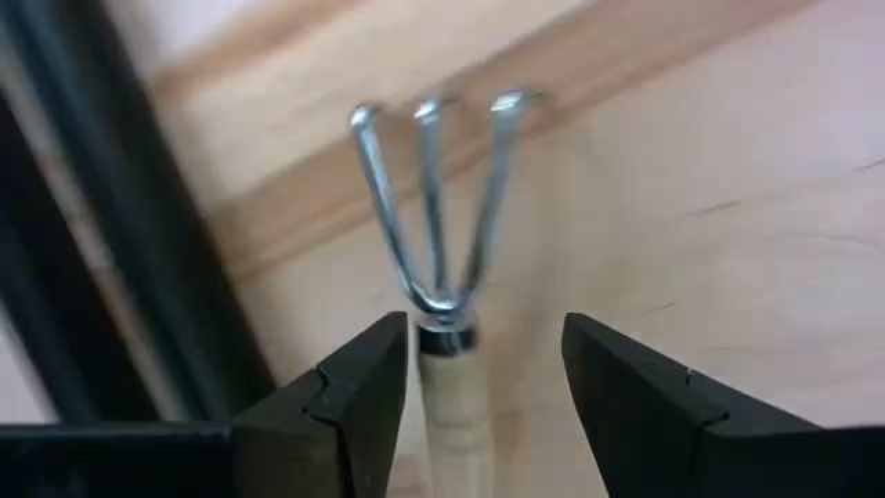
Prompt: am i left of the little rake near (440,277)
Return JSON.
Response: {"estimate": false}

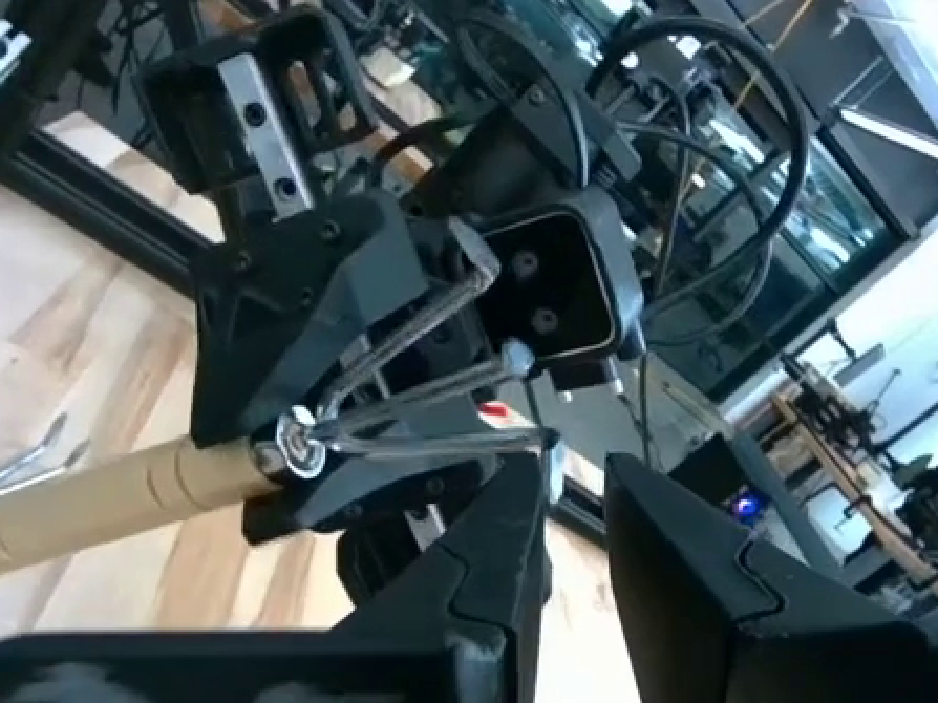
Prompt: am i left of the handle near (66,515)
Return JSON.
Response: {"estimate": false}

